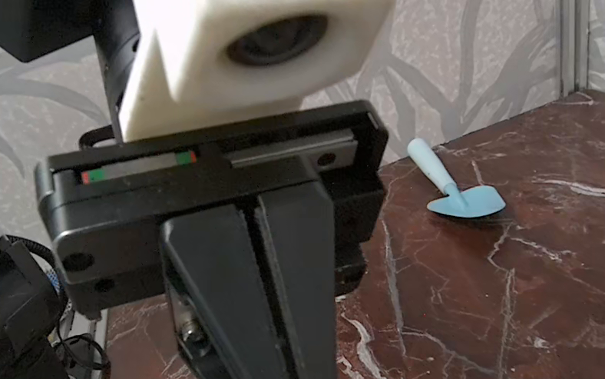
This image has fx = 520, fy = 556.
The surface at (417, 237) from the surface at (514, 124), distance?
Approx. 27.8 centimetres.

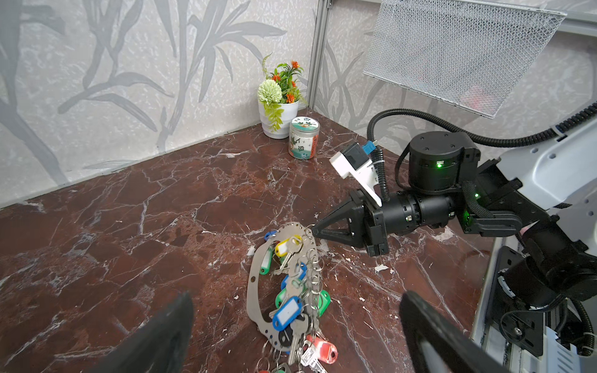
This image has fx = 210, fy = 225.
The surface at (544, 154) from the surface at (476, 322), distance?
Approx. 26.6 centimetres.

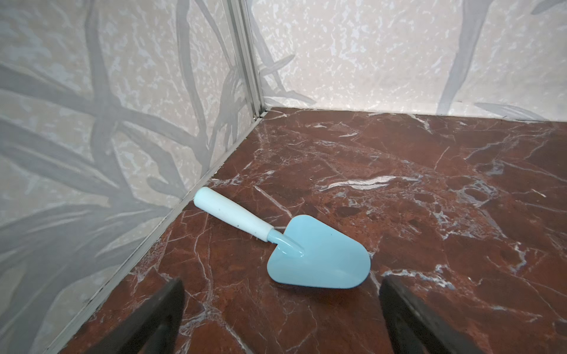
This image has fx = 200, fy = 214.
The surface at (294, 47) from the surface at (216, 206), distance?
Approx. 34.4 centimetres.

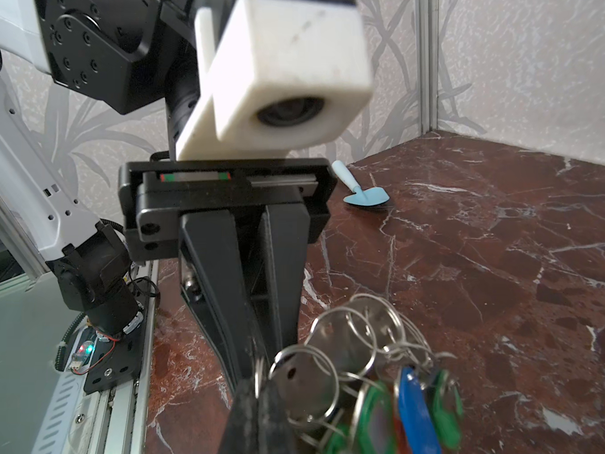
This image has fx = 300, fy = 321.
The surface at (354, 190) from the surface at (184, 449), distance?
Approx. 47.6 centimetres.

